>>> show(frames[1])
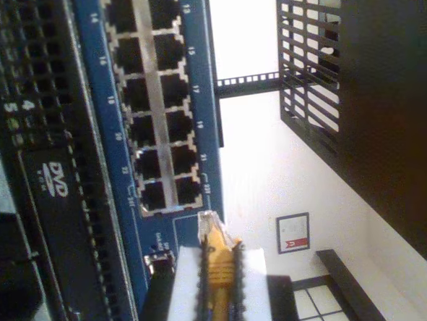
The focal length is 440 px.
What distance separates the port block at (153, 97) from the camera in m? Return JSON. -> {"value_m": 0.16}
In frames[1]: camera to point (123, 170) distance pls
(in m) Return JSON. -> {"value_m": 0.17}
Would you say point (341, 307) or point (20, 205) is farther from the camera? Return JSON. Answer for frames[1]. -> {"value": "point (341, 307)"}
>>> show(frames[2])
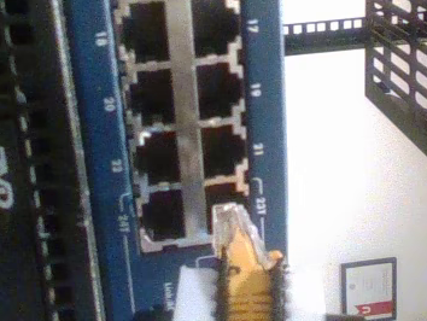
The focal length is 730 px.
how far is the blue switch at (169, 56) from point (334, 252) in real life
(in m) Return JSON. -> {"value_m": 3.06}
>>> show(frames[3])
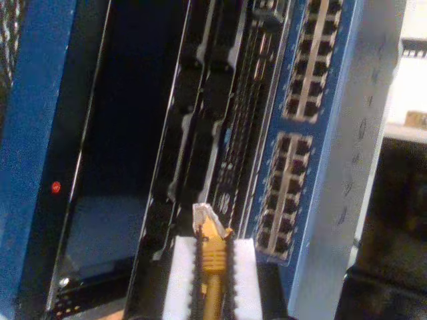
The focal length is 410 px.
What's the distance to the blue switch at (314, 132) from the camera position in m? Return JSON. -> {"value_m": 0.28}
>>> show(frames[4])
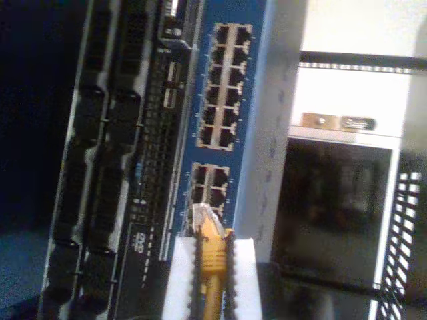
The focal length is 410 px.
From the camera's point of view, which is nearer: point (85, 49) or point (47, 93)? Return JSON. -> {"value": "point (85, 49)"}
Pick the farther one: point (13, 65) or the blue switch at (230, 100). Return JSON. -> {"value": "point (13, 65)"}
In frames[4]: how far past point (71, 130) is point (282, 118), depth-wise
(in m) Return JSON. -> {"value_m": 0.13}
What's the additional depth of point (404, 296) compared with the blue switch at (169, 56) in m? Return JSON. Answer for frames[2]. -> {"value_m": 3.08}
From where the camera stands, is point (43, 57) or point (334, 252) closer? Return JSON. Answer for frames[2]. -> {"value": "point (43, 57)"}
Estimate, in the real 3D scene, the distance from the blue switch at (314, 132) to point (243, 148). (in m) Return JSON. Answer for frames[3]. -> {"value_m": 0.05}
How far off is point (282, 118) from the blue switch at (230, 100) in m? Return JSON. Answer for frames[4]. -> {"value_m": 0.15}
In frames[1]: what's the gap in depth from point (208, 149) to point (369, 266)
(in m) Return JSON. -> {"value_m": 3.18}
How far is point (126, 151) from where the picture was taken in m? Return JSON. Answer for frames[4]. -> {"value_m": 0.28}
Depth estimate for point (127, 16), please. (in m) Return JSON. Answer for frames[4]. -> {"value_m": 0.28}
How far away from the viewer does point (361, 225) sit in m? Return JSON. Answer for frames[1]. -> {"value_m": 3.33}
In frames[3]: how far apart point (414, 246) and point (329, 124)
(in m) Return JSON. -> {"value_m": 0.72}
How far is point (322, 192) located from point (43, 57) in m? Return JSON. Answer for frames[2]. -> {"value_m": 2.95}
